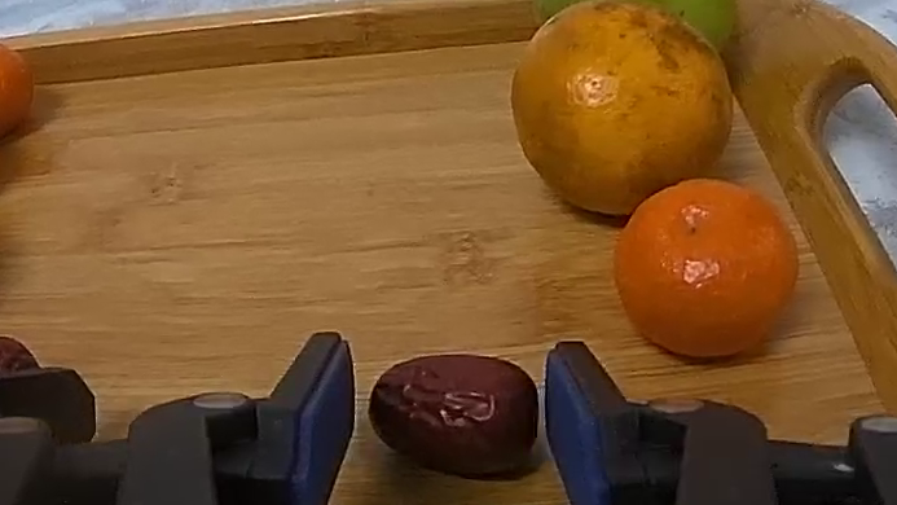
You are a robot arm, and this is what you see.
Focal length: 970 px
Prompt: If something struck the tangerine at (704, 267) on its left as seen in the photo, would the tangerine at (704, 267) move toward the edge or the middle of the frame?
A) the middle
B) the edge
Response: B)

Prompt: Pulling the tangerine at (704, 267) toward the side edge of the photo it's farthest from: right or left?
A) right
B) left
Response: B)

